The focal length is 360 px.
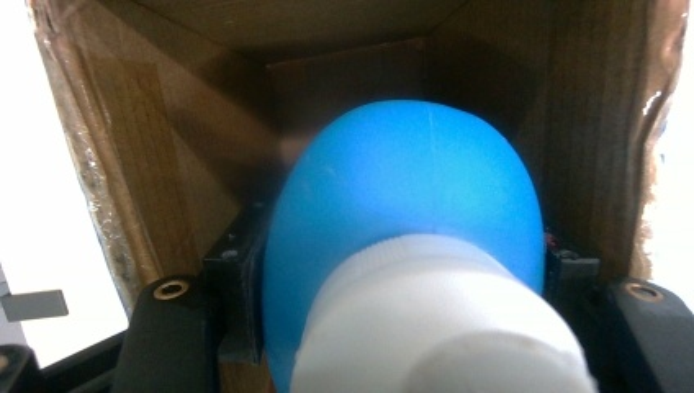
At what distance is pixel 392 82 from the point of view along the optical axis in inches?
8.36

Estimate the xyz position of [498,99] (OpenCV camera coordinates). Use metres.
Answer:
(0.044, -0.029, 0.103)

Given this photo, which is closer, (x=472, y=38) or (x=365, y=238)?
(x=365, y=238)

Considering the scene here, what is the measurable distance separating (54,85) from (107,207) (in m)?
0.02

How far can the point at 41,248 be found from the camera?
25.3 cm

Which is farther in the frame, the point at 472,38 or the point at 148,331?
the point at 472,38

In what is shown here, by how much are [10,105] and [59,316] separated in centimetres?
15.4

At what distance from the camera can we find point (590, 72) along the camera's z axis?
74mm

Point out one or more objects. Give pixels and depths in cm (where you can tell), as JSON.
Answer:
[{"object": "white cap", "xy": [434, 320]}, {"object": "blue bottle", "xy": [410, 197], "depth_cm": 7.1}]

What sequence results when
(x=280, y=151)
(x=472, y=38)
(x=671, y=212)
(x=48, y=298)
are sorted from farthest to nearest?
(x=48, y=298) → (x=671, y=212) → (x=280, y=151) → (x=472, y=38)

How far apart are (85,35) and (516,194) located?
0.09 metres

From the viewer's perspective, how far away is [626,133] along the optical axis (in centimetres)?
5.8

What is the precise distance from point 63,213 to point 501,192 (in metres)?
0.29

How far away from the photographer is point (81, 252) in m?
0.25

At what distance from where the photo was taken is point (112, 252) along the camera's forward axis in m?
0.07

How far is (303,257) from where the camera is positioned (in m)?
0.07

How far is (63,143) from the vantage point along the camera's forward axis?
23.5 cm

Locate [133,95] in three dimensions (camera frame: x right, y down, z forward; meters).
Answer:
(-0.044, -0.021, 0.072)
